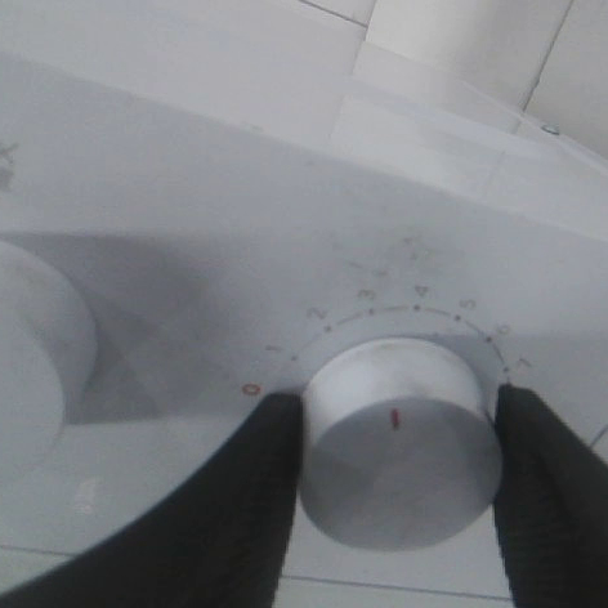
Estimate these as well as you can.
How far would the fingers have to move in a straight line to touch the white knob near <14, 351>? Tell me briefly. Distance is 6.4cm.
